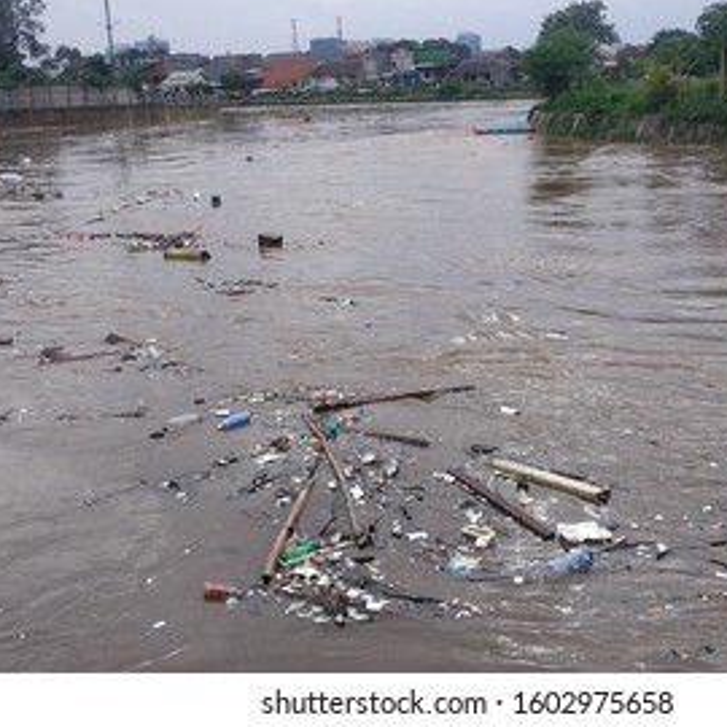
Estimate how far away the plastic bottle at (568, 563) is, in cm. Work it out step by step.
Edge pixels: (548, 563), (594, 559)
True size ≈ 23.5 cm
Apparent size = √((594 - 548)² + (563 - 559)²) = 46 px
Focal length ≈ 1000 px
Depth = focal length × true size / apparent size = 1000 × 23.5 / 46 = 510.9 cm
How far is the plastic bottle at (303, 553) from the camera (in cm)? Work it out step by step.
Edge pixels: (282, 562), (318, 545)
True size ≈ 21.0 cm
Apparent size = √((318 - 282)² + (562 - 545)²) = 40 px
Depth = focal length × true size / apparent size = 1000 × 21.0 / 40 = 525.0 cm
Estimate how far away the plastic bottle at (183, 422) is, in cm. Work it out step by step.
Edge pixels: (164, 428), (202, 416)
True size ≈ 29.4 cm
Apparent size = √((202 - 164)² + (428 - 416)²) = 40 px
Depth = focal length × true size / apparent size = 1000 × 29.4 / 40 = 735.0 cm
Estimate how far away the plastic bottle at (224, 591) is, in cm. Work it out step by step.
Edge pixels: (203, 591), (245, 595)
True size ≈ 20.6 cm
Apparent size = √((245 - 203)² + (595 - 591)²) = 42 px
Depth = focal length × true size / apparent size = 1000 × 20.6 / 42 = 490.5 cm
